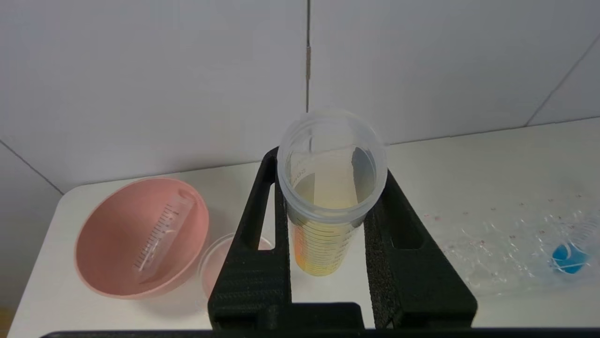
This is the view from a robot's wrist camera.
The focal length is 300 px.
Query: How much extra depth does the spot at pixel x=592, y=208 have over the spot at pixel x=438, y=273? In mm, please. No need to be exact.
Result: 366mm
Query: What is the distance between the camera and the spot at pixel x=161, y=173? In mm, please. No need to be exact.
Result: 485mm
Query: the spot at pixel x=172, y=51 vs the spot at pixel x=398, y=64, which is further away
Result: The spot at pixel x=398, y=64
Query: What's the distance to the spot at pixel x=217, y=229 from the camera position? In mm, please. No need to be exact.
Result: 429mm
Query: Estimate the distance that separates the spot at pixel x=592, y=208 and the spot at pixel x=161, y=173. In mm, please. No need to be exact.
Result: 653mm
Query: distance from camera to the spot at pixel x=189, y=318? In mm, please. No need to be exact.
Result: 363mm
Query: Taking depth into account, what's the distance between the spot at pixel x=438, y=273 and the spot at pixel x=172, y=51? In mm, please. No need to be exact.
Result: 343mm
